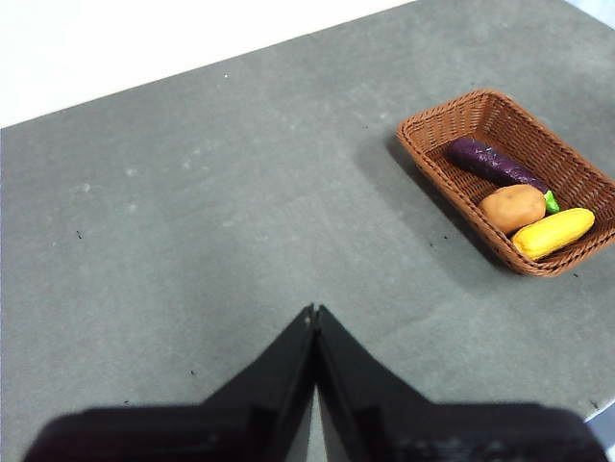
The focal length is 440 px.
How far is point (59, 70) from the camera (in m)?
0.688
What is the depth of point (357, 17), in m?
0.900
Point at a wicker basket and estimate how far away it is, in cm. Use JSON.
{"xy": [432, 119], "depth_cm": 63.8}
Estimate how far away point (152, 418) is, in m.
0.055
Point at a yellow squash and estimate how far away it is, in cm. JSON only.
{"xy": [553, 232], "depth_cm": 52.5}
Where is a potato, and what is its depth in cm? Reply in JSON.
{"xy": [511, 206], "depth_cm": 54.7}
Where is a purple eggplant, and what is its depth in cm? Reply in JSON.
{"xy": [490, 162], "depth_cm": 60.8}
